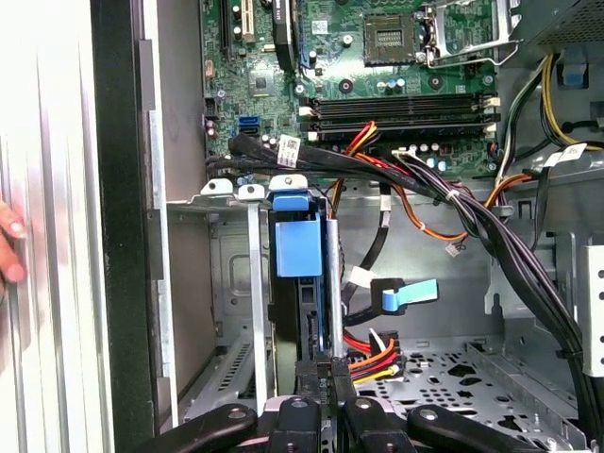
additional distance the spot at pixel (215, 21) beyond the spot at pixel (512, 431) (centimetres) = 11.1
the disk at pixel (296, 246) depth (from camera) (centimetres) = 17.6
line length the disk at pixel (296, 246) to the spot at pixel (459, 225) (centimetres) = 20.3
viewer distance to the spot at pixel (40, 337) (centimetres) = 34.4
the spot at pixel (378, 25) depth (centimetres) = 31.0
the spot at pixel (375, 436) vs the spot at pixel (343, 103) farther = spot at pixel (343, 103)
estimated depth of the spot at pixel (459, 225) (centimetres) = 32.3
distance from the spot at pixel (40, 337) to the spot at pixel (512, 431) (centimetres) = 38.5
